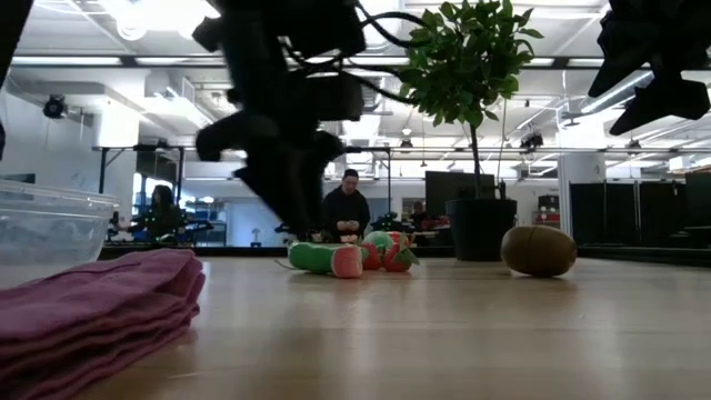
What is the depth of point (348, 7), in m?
0.309
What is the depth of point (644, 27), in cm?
35.1
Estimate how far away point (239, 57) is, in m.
0.314
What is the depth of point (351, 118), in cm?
33.9
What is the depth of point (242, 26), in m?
0.314
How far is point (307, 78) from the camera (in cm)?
30.2
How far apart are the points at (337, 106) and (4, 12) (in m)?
0.379
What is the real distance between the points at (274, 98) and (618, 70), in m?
0.351
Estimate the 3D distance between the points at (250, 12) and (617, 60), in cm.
37.3
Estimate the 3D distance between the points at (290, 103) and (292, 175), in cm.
6.0
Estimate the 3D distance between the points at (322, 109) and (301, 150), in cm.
3.9
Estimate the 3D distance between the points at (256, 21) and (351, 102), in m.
0.115
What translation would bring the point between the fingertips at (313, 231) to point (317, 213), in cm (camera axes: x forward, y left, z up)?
1.5, -0.1, 1.6
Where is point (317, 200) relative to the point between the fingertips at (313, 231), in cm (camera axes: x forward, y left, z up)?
1.6, -0.1, 2.9
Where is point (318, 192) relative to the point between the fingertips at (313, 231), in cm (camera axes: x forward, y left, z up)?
1.7, -0.2, 3.6
